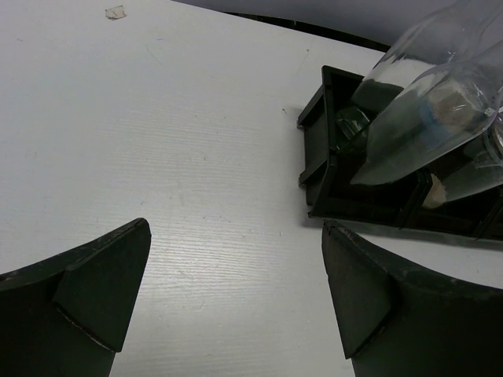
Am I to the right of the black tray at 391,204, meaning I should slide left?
no
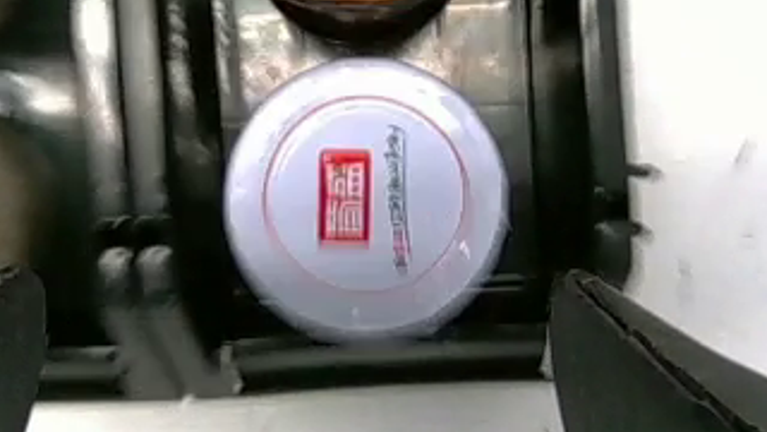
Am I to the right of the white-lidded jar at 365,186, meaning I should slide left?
no
